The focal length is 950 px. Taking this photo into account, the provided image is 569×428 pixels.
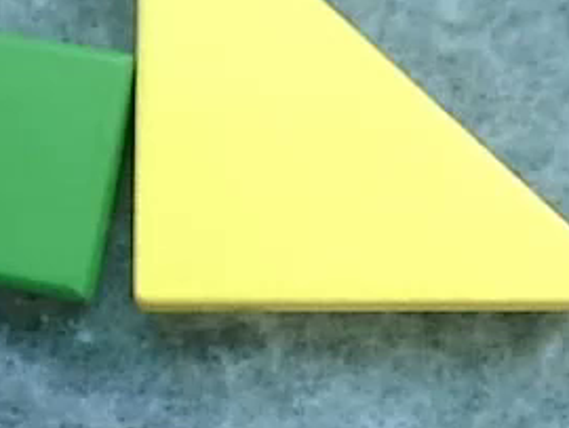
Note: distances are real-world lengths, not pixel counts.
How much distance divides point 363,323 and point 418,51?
0.042 meters

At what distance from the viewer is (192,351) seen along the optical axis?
136 millimetres

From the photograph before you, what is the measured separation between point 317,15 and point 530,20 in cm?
3.5

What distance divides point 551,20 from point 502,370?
0.054m

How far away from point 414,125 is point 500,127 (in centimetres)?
1.9

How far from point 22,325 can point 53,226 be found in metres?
0.017

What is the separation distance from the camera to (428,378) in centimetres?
13.7

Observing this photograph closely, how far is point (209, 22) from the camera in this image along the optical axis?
137mm

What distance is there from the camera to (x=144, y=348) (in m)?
0.136

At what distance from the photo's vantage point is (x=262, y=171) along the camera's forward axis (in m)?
0.132

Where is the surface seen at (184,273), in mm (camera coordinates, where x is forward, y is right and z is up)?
(128, -14, -8)

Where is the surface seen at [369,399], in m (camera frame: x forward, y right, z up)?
(0.136, 0.012, -0.027)

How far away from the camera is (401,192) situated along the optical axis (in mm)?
132

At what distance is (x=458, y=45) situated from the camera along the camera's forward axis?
0.149 metres

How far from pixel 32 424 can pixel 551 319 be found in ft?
0.250

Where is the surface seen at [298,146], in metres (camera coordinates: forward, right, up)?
(0.133, 0.002, 0.009)

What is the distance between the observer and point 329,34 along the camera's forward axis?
13.7 cm

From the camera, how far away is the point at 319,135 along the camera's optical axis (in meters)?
0.134
